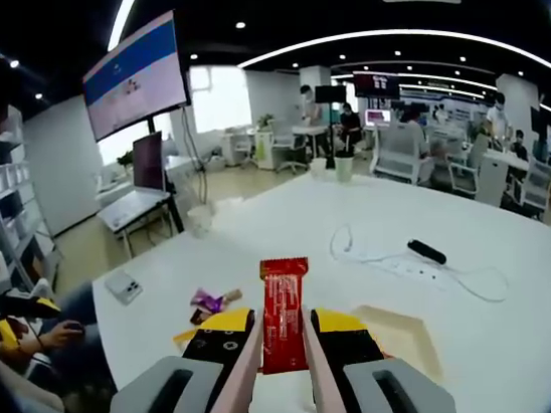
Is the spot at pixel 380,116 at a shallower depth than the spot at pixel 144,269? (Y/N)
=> N
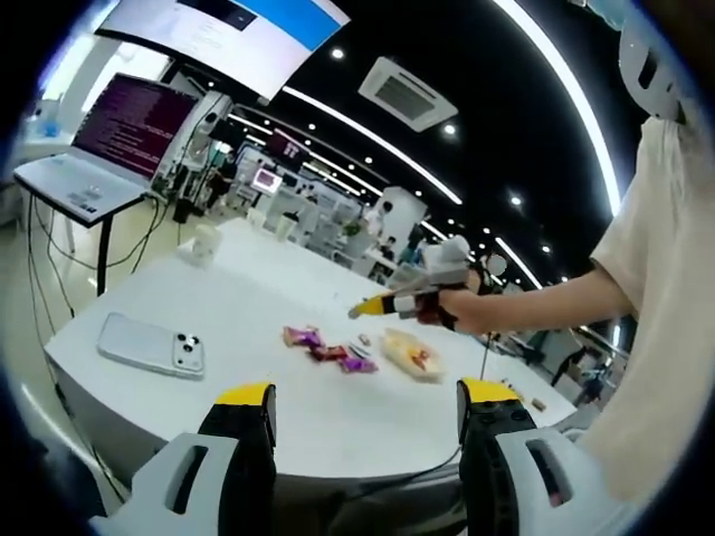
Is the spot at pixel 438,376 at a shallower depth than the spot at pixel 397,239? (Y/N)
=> Y
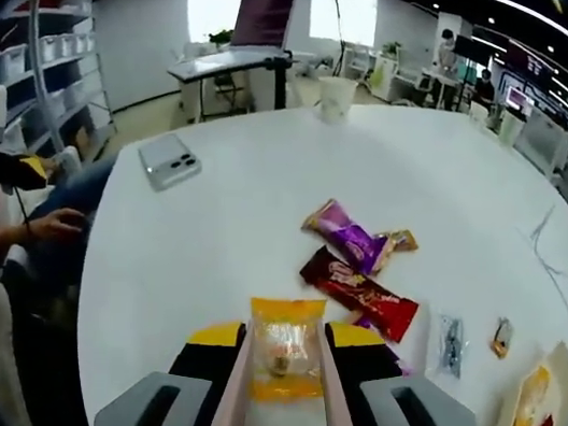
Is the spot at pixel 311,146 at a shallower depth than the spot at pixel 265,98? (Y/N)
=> Y
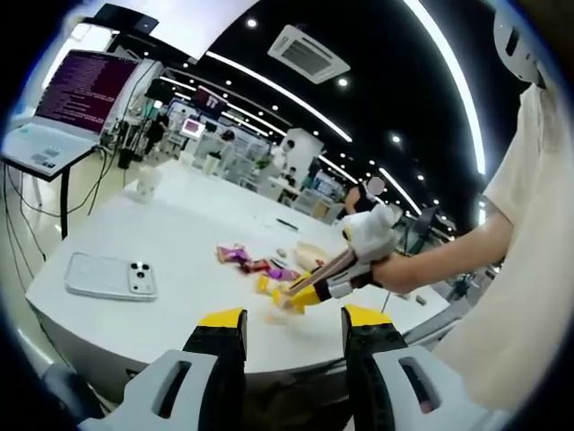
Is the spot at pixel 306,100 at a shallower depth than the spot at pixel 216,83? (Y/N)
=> Y
